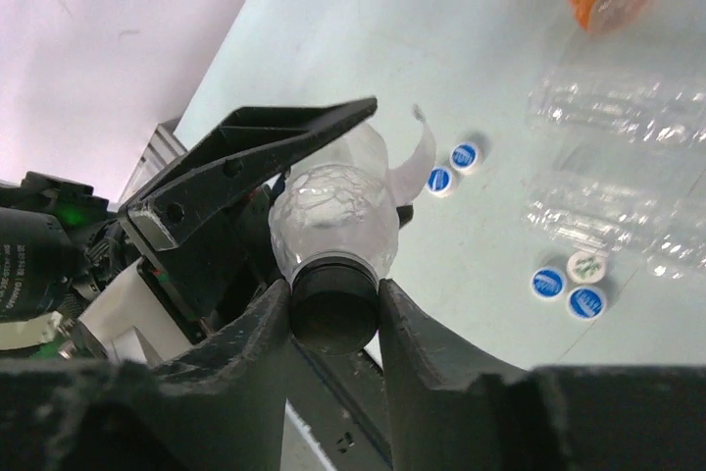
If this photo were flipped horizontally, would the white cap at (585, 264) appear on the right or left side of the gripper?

Left.

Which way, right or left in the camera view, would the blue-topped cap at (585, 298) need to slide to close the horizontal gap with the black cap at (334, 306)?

Left.

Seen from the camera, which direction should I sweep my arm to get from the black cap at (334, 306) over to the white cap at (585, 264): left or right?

Right.

